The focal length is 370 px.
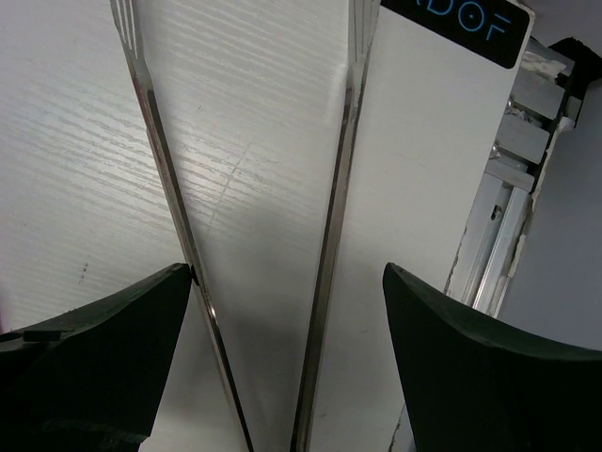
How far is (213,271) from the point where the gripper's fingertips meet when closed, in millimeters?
44

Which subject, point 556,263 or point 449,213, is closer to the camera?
point 449,213

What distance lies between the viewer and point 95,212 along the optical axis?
16.5 cm

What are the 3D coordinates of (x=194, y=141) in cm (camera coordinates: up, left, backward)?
(4.2, 5.0, -17.2)

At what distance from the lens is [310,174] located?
0.597 feet

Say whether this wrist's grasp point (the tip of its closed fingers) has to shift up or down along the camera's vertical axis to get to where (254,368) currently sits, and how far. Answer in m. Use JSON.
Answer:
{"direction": "down", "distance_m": 0.051}

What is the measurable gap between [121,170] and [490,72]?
0.643 feet

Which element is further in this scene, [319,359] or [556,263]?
[556,263]

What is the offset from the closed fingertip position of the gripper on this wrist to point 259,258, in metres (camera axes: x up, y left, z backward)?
(0.004, 0.014, -0.030)

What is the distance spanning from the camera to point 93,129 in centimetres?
16.3

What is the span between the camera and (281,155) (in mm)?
179

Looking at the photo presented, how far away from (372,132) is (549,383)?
153 mm

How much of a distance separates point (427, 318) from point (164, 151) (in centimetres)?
13.4

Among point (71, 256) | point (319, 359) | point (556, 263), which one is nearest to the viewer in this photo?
point (71, 256)

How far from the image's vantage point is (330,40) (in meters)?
0.181

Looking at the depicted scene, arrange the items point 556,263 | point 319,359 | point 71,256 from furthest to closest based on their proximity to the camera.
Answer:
point 556,263 → point 319,359 → point 71,256

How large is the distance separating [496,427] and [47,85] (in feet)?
0.657

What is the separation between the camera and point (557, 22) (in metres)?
0.202

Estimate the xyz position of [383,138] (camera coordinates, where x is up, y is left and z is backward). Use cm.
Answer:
(4.7, -4.2, -18.8)

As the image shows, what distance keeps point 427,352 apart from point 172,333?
0.288 ft

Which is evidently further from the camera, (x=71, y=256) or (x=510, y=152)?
(x=510, y=152)

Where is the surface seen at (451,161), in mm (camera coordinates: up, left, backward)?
(37, -80, -196)

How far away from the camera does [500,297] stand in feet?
0.767

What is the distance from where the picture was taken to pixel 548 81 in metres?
0.226

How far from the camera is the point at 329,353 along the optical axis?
0.187m

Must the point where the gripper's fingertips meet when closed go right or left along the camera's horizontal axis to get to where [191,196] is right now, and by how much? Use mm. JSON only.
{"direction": "left", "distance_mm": 45}

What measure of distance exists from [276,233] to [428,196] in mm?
83
